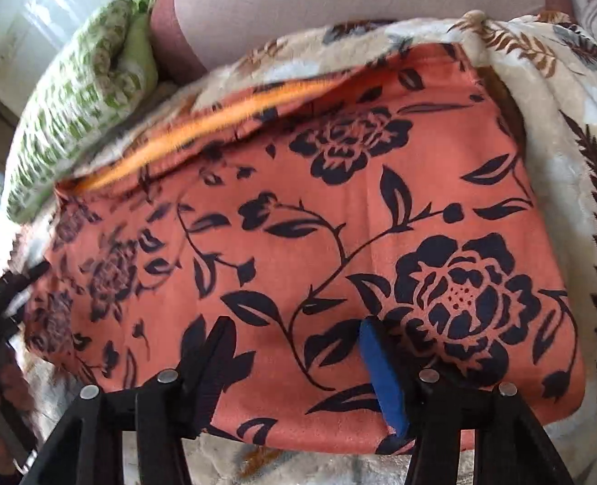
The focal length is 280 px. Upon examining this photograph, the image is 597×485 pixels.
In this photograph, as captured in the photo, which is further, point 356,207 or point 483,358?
point 356,207

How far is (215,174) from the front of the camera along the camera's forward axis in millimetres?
200

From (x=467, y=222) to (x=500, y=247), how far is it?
0.021m

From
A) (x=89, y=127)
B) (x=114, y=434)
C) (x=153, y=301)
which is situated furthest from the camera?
(x=89, y=127)

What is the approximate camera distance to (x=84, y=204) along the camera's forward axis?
277 mm

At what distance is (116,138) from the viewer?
36.9 centimetres

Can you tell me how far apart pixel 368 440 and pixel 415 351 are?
0.042 meters

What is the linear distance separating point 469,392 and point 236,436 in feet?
0.346

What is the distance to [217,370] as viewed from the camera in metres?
0.089

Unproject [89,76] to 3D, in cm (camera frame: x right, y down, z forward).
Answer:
(-32.2, -25.9, 28.4)

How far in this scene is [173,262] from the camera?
0.174m

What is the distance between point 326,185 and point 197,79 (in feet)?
1.324

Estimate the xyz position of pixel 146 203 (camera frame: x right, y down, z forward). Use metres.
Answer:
(-0.135, -0.035, 0.222)

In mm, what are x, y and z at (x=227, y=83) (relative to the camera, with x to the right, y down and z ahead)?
(-93, -209, 318)

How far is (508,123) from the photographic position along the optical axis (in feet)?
0.511

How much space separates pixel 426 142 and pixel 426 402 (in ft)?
0.423

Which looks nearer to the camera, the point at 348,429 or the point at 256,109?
the point at 348,429

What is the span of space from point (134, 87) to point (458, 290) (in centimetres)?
46.7

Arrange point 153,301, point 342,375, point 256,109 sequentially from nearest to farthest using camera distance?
point 342,375 → point 153,301 → point 256,109

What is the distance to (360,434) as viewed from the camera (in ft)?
0.298

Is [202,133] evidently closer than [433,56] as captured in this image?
No

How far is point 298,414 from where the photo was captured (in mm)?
103

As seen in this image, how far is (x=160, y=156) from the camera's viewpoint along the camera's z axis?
23.0 centimetres
